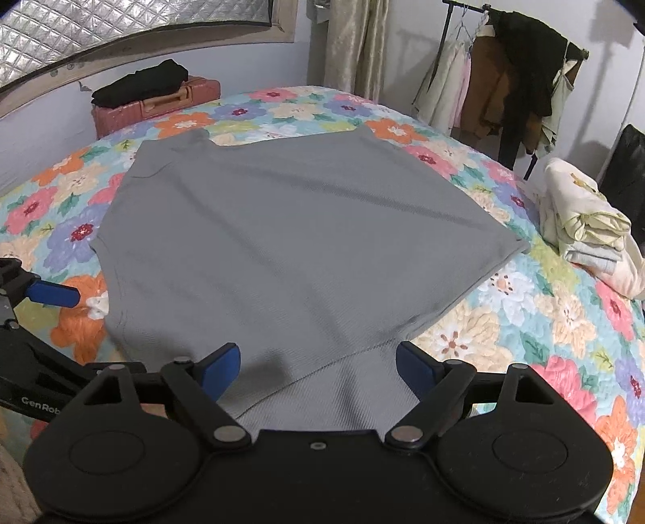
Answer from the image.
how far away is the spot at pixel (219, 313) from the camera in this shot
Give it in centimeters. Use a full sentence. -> The spot at pixel (219, 313) sits 33.1 centimeters from the camera.
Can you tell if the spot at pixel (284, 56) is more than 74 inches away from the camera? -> No
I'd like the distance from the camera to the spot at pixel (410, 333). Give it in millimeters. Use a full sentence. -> From the lens, the spot at pixel (410, 333) is about 339 millimeters away.
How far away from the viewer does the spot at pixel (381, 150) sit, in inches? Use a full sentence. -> Along the camera's viewing axis, the spot at pixel (381, 150) is 25.0 inches out.
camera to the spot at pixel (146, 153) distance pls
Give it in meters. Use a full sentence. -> The range from the camera to the spot at pixel (146, 153) is 0.562 meters.
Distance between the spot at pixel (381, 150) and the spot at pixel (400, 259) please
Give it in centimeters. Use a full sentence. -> The vector from the spot at pixel (381, 150) to the spot at pixel (400, 259) has a length of 34.7 centimeters.
